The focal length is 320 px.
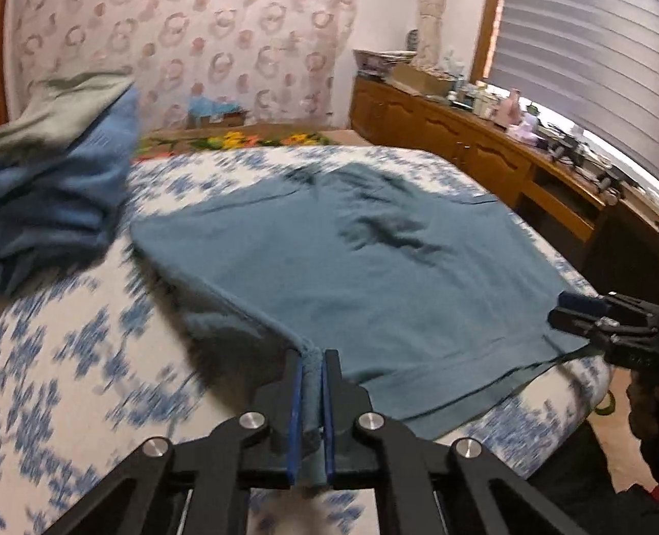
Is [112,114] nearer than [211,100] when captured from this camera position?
Yes

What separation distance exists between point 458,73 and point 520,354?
82.21 inches

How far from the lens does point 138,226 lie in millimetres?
249

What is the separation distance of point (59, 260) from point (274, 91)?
2045 mm

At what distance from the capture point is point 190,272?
0.214 meters

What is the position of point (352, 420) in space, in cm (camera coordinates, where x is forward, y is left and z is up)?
(7.8, -0.7, -4.1)

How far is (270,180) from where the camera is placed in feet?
1.152

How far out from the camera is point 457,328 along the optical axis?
0.716 feet

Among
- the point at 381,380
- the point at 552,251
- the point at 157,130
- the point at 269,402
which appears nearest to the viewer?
the point at 269,402

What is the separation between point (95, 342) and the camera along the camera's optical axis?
15.9 centimetres

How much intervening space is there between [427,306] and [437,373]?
0.062 metres

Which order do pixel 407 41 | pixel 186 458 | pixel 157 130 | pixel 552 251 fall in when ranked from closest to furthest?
pixel 186 458, pixel 552 251, pixel 157 130, pixel 407 41

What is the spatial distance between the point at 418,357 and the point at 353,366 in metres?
0.046

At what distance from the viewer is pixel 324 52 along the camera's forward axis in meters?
1.787

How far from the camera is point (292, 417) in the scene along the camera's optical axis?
0.077 m

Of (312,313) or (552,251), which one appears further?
(552,251)

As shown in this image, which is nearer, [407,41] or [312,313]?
[312,313]

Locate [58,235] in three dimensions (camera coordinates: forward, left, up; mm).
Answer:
(178, 212, 28)

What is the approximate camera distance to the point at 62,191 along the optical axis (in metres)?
0.174

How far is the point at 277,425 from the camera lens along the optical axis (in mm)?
73

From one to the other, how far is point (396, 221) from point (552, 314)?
16.5cm

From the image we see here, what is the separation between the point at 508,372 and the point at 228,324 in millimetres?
187

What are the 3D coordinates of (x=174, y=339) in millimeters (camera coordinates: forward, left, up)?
(177, 97, -45)
